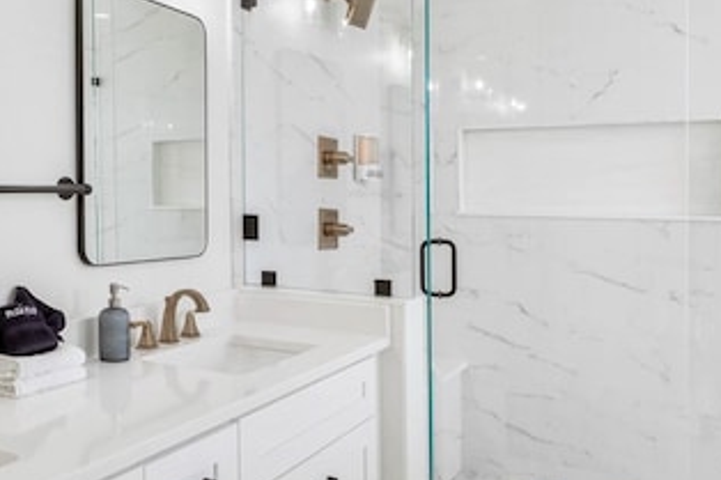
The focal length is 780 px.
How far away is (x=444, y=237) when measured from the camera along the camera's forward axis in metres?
2.65

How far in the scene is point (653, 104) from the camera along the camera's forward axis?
2942mm

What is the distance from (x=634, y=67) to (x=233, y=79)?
1.47 meters

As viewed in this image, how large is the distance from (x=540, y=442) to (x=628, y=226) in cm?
80

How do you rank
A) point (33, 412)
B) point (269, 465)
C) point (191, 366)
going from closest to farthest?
point (33, 412) → point (269, 465) → point (191, 366)

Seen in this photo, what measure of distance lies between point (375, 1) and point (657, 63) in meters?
1.08

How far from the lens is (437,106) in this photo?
9.25 feet

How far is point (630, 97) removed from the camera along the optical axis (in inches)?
117

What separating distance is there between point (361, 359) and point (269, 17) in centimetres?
117

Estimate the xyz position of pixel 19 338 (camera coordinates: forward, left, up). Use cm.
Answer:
(151, 69, -20)

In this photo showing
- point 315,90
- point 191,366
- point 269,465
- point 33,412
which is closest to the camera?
point 33,412

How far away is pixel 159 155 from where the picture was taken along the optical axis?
214 centimetres

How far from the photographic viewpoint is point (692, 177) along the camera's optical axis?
2.81m

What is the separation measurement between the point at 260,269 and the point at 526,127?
1.16 metres

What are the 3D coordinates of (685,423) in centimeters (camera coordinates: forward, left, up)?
(271, -101, -57)

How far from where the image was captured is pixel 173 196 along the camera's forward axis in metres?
2.21

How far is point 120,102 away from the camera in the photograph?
196 centimetres

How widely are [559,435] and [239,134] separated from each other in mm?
1505

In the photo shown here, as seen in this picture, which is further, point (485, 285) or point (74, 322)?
point (485, 285)

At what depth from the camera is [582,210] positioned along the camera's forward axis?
2939 millimetres

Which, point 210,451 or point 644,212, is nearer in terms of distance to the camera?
point 210,451

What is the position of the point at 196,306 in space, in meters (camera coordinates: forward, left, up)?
(2.17, 0.47, -0.19)

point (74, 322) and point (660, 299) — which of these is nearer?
point (74, 322)
